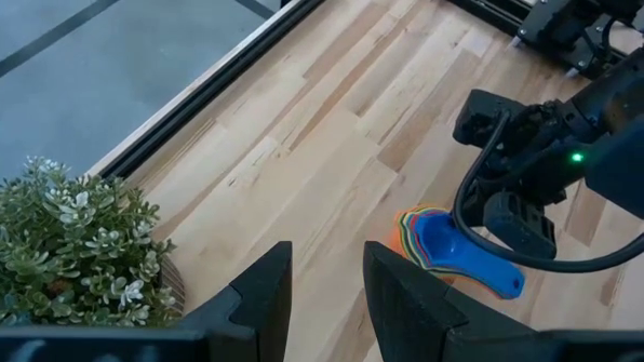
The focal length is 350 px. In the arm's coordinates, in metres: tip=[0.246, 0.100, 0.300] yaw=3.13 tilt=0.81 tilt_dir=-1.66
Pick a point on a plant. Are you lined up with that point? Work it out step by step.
Plant: at (58, 257)
Where the gripper would land if lowered vertically: (288, 338)
Error right in the image ≈ -0.147 m
Error up in the image ≈ 0.028 m
Image right, in the arm's axes = (cos(yaw), sin(yaw)) = (cos(3.13), sin(3.13)) = (-1.000, 0.012)
Image up, in the arm's axes = (-sin(yaw), cos(yaw)) = (-0.012, -1.000)
Move = error right × image right + error up × image up = -0.147 × (-1.000, 0.012) + 0.028 × (-0.012, -1.000) = (0.147, -0.030) m
New position = tip + move = (0.246, 0.100) + (0.147, -0.030) = (0.393, 0.070) m
Length of the move = √(0.147² + (-0.030)²) = 0.150 m
Lined up (within 0.02 m)? 0.150 ≥ 0.02, so no
